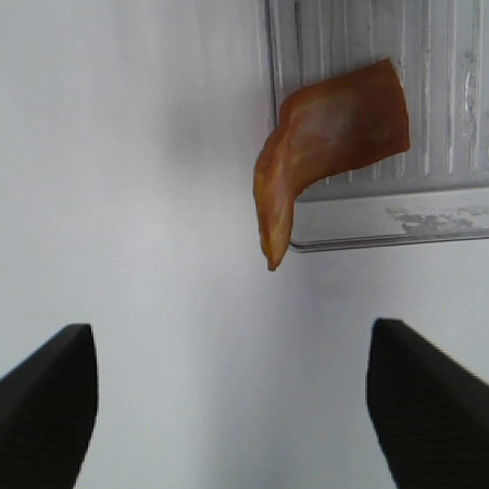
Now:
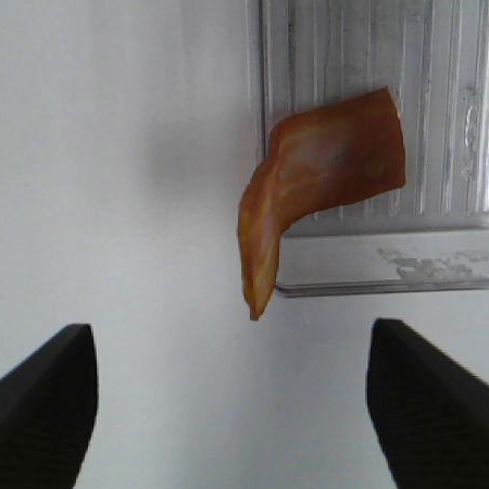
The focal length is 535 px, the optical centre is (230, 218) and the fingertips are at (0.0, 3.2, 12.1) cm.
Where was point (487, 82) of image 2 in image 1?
[483, 49]
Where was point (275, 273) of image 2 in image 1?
[290, 231]
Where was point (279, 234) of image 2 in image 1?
[293, 197]
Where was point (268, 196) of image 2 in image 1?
[280, 161]
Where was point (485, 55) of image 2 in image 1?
[480, 24]
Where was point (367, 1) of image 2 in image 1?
out of view
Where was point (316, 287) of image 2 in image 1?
[328, 242]
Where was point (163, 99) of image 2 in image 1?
[181, 78]
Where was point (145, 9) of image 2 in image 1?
out of view
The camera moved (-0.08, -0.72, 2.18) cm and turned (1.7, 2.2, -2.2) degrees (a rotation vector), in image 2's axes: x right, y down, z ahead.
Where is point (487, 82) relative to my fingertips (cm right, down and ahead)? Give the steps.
Same point in image 1: (483, 49)
Lens distortion: small
Without the rotation = (483, 49) rotated by (-1.7, -2.2, 2.2) degrees = (462, 78)
Parallax in x = 462 - 487 = -25 px
Pixels from centre = 462 - 230 = 232 px
Depth = (focal length × move right - pixels from centre × move ahead) / parallax = (535 × (-0.08) - 232 × 2.18) / (-25) = (-42.8 - 505.76) / (-25) = -548.56 / (-25) = 21.9 cm
Right of the camera ≈ 10.4 cm
Down from the camera ≈ -5.6 cm
From the fingertips = (right, down, depth) - fingertips = (10.4, -5.6, 21.9) - (0.0, 3.2, 12.1) = (10.4, -8.8, 9.8) cm
Between the fingers? no
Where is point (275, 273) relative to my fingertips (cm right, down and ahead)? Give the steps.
Same point in image 1: (290, 231)
Lens distortion: small
Without the rotation = (290, 231) rotated by (-1.7, -2.2, 2.2) degrees = (268, 249)
Parallax in y = 249 - 273 = -24 px
Pixels from centre = 249 - 218 = 31 px
Depth = (focal length × move down - pixels from centre × move ahead) / parallax = (535 × (-0.72) - 31 × 2.18) / (-24) = (-385.2 - 67.58) / (-24) = -452.78 / (-24) = 18.9 cm
Right of the camera = (x - centre x) × depth / focal length = (275 - 230) × 18.9 / 535 = 1.6 cm
Down from the camera = (y - centre y) × depth / focal length = (273 - 218) × 18.9 / 535 = 1.9 cm
From the fingertips = (right, down, depth) - fingertips = (1.6, 1.9, 18.9) - (0.0, 3.2, 12.1) = (1.6, -1.3, 6.8) cm
Between the fingers? no
